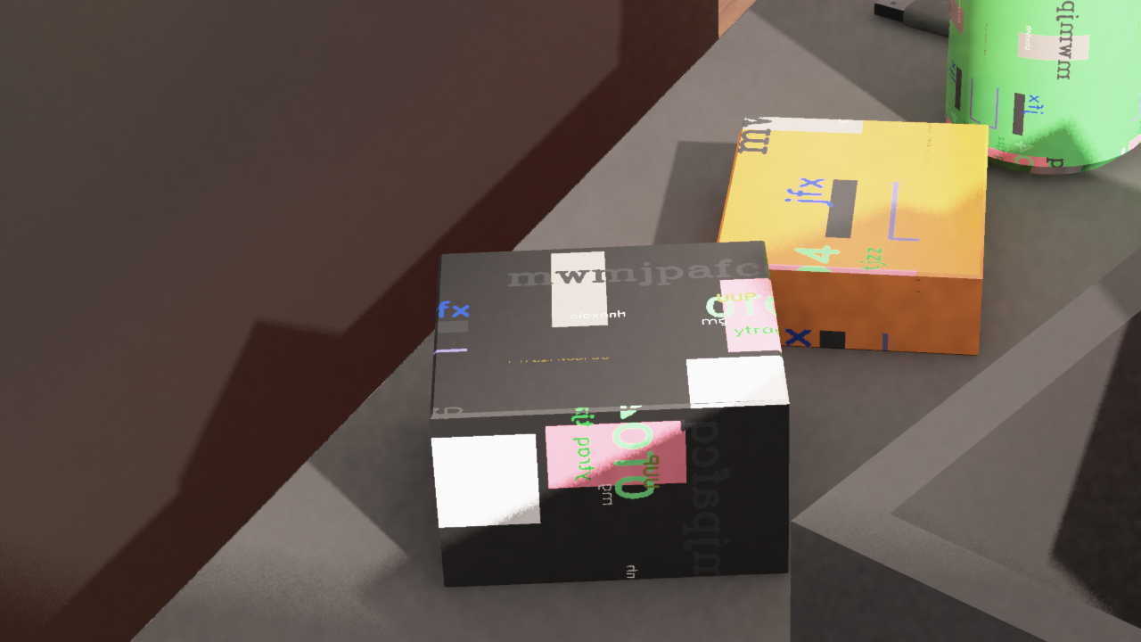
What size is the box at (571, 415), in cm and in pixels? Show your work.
True span ≈ 8.4 cm
Edge pixels: (430, 421), (788, 406)
Span in pixels = √((788 - 430)² + (421 - 406)²) = 358 px
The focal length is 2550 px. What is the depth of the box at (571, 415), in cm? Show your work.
Depth = focal length · true span / span in pixels = 2550 · 8.4 / 358 = 59.8 cm
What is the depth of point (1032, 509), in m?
0.487
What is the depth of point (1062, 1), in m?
0.742
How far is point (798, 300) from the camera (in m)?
0.697
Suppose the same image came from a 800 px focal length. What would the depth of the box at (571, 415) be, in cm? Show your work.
Depth = focal length · true span / span in pixels = 800 · 8.4 / 358 = 18.8 cm
